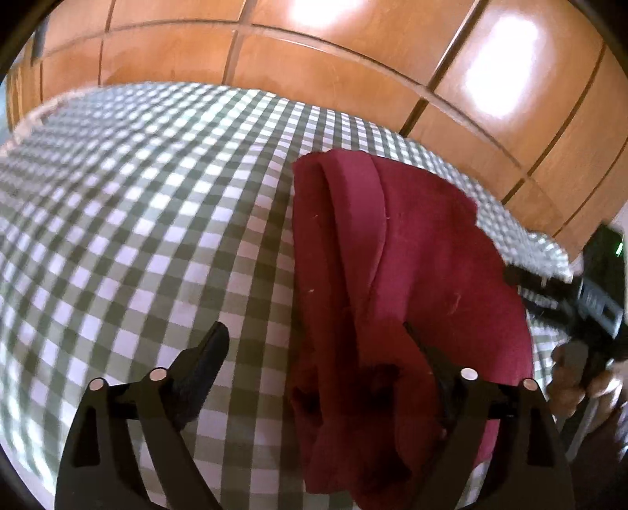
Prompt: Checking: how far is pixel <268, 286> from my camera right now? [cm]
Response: 16.2

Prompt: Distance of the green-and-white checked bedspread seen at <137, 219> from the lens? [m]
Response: 0.152

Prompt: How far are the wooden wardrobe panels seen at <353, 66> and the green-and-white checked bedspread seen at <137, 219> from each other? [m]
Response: 0.432

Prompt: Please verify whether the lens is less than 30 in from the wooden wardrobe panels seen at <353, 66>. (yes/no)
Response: Yes

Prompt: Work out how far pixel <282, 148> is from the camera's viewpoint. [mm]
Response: 266

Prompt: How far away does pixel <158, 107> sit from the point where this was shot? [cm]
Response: 23.7

